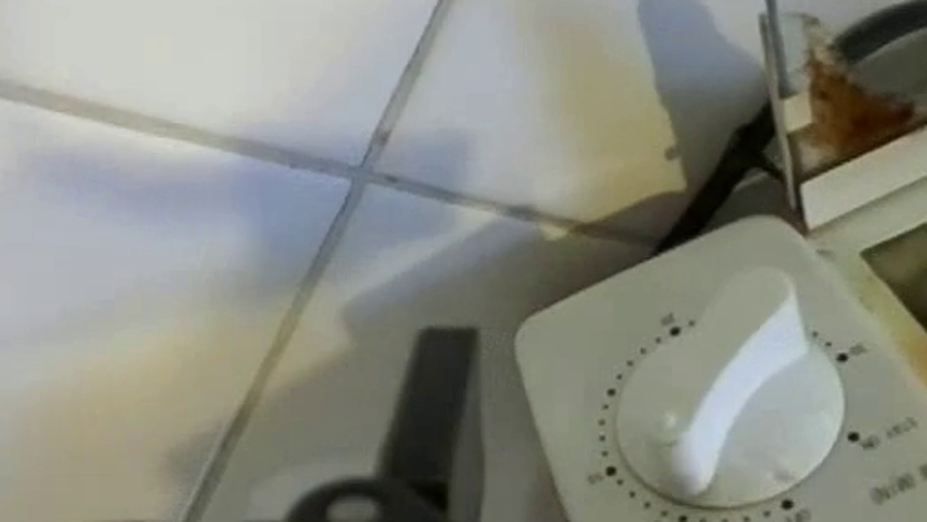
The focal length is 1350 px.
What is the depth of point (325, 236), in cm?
26.3
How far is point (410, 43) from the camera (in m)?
0.244
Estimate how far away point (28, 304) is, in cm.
24.7
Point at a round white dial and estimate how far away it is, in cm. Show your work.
Location: (735, 396)
Opposite edges: (651, 487), (808, 340)
Size in the image = √((808 - 651)² + (487 - 340)²) = 215 px
Real size ≈ 3.7 cm
Distance = focal length × real size / size in the image = 1350 × 3.7 / 215 = 23.2 cm
